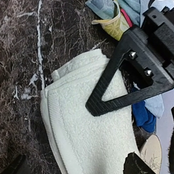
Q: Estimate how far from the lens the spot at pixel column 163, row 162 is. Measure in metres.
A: 0.549 meters
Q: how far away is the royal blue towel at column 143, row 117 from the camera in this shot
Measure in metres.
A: 0.424 meters
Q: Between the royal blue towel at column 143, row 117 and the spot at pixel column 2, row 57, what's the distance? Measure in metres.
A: 0.362 meters
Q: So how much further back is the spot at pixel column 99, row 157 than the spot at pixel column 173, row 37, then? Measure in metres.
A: 0.021 meters
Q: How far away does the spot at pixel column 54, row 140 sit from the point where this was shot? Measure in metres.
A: 0.151 meters
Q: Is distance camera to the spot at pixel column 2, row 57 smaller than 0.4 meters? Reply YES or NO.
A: YES
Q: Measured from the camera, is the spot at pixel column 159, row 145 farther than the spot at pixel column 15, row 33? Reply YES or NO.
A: YES
